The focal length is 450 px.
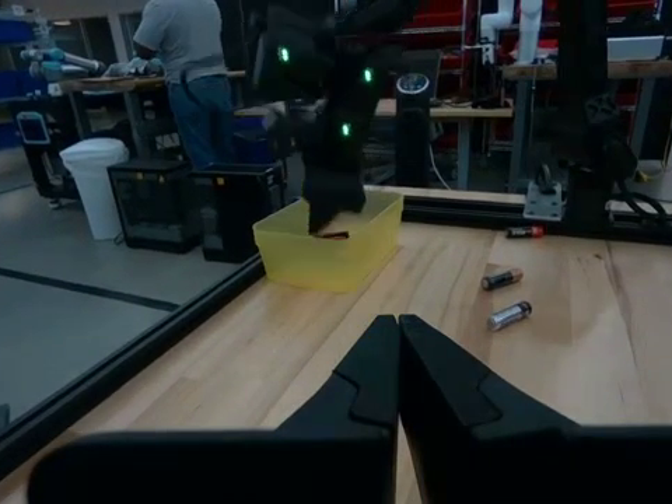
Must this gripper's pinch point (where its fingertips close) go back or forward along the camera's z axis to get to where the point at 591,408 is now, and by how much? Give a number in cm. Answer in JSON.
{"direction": "forward", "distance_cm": 20.1}

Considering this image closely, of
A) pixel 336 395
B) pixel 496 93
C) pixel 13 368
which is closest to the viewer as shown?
pixel 336 395

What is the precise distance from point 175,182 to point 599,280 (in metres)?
2.568

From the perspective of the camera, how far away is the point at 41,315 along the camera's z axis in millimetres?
2214

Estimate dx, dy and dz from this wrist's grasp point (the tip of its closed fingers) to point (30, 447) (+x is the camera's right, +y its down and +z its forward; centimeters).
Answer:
(-22.1, 11.1, 20.3)

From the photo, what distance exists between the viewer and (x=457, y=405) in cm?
6.4

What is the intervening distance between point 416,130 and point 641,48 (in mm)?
1301

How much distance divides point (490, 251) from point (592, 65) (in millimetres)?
249

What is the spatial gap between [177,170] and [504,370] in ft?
8.621

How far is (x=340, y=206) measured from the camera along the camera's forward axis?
0.463 metres

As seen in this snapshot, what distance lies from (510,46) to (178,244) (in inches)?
88.10

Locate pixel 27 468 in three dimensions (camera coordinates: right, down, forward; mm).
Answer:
(-200, 140, 301)

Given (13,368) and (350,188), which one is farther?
(13,368)

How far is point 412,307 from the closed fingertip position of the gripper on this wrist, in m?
0.353

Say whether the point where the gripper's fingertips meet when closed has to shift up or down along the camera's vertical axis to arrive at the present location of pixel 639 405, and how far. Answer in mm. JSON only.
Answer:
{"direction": "down", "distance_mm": 89}

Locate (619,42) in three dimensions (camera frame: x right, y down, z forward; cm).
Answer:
(133.5, -98.7, 205.7)

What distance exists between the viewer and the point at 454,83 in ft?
11.688

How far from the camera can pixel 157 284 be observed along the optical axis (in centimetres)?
243.2

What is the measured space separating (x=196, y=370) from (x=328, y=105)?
0.281 m

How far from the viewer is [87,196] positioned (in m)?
2.983

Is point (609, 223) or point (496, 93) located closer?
point (609, 223)

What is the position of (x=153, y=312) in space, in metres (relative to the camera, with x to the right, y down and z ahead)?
(-0.853, 0.286, 2.164)

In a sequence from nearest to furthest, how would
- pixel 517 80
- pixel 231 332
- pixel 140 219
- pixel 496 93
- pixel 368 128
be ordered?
1. pixel 231 332
2. pixel 368 128
3. pixel 517 80
4. pixel 496 93
5. pixel 140 219

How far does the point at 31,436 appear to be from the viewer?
0.314 meters

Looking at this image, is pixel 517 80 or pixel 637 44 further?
pixel 517 80

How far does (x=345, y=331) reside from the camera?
42.4cm

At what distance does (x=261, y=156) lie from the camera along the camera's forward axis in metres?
3.382
